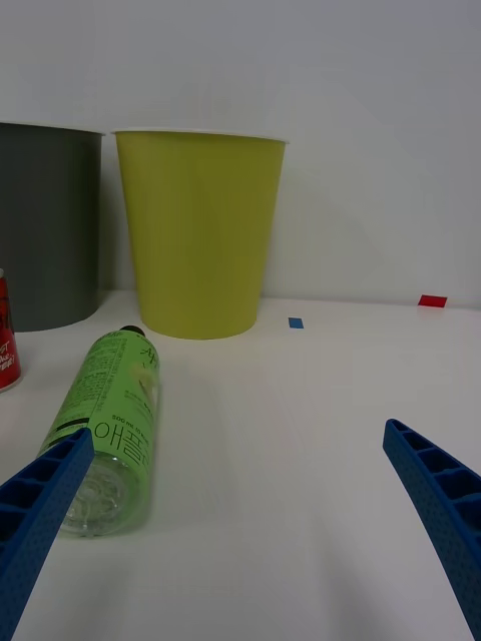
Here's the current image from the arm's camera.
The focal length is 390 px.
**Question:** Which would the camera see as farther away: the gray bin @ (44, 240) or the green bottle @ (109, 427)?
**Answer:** gray bin

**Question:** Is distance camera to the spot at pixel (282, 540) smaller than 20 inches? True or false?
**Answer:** True.

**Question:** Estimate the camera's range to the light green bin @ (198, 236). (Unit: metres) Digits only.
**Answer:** 0.424

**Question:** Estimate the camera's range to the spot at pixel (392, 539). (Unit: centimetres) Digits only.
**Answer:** 23.5

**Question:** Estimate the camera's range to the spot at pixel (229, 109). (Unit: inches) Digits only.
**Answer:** 21.4

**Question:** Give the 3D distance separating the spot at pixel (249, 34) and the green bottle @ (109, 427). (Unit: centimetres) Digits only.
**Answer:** 52.8

